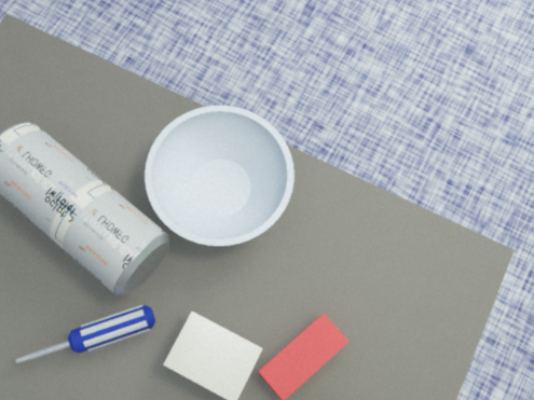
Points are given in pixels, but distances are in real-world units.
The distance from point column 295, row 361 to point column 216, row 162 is 15.5 centimeters.
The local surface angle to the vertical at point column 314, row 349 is 90 deg.
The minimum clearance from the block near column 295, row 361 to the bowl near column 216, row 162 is 6.9 centimeters.
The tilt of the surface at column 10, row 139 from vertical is 79 deg.
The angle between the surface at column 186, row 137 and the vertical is 36 deg.
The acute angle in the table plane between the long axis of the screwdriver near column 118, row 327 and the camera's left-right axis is 20 deg.
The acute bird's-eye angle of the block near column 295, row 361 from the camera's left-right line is 41 deg.
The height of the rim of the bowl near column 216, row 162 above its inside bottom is 3.1 centimeters.
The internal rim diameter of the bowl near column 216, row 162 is 9.4 centimeters.
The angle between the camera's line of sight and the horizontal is 72 deg.
